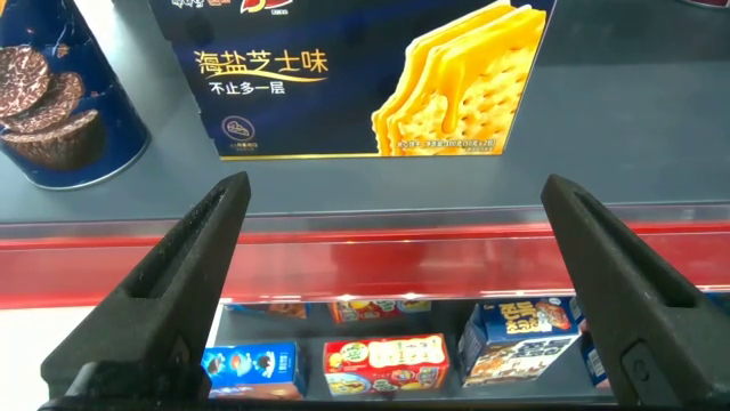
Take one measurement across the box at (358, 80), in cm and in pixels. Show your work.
Actual size ≈ 15.6 cm
Opposite edges: (187, 80), (528, 80)
Size in pixels = 528 - 187 = 341 px
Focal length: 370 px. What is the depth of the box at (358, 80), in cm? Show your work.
Distance = focal length * actual size / size in pixels = 370 * 15.6 / 341 = 16.9 cm
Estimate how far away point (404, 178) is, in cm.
19.5
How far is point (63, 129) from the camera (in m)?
0.173
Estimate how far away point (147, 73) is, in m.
0.262
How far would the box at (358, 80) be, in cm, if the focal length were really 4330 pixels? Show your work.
Distance = focal length * actual size / size in pixels = 4330 * 15.6 / 341 = 198.1 cm
